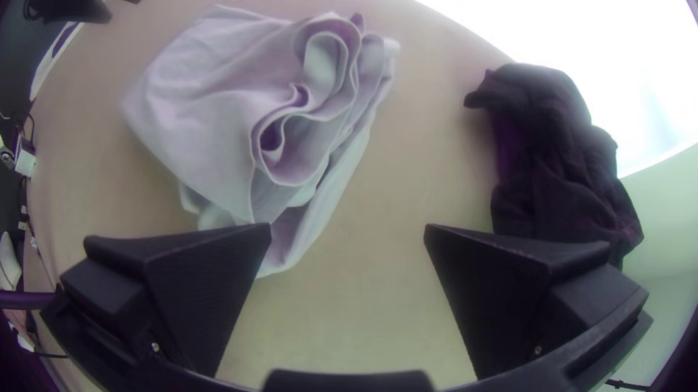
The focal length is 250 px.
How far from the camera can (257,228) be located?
0.299 ft

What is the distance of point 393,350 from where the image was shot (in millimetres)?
186

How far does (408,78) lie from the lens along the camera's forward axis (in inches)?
10.69

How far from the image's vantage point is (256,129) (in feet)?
0.433

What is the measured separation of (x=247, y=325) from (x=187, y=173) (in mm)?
149

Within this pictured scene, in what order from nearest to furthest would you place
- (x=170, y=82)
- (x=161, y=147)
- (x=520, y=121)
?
(x=161, y=147)
(x=170, y=82)
(x=520, y=121)

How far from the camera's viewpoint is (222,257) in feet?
0.220

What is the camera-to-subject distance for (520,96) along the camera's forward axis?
0.212 m

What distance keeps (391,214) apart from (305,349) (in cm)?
15.3

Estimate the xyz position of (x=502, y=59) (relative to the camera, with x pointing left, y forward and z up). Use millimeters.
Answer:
(-232, 302, 163)

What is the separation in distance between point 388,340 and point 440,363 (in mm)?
68

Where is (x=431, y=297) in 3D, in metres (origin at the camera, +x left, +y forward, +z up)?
(-0.077, 0.204, -0.124)

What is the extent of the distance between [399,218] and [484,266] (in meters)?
0.165

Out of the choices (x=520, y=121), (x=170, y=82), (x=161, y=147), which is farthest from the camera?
(x=520, y=121)

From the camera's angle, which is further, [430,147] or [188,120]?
[430,147]

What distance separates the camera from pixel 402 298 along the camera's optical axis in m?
0.202

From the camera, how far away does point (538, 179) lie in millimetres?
178

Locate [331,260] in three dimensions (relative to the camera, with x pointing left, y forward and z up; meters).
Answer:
(0.016, 0.209, -0.083)

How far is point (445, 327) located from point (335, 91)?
0.768 feet

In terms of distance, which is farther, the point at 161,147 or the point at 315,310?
the point at 315,310

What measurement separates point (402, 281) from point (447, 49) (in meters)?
0.289

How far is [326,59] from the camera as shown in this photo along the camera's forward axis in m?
0.153

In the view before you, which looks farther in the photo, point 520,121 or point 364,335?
point 520,121
